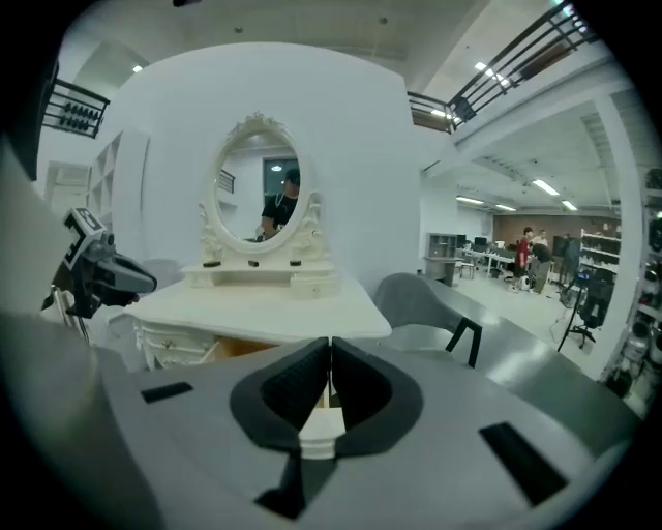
1. Compute the norm of the vector from point column 464, row 261 to the grey chair at column 424, row 305. Report lengths in cm.
489.7
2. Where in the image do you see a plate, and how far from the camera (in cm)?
plate not visible
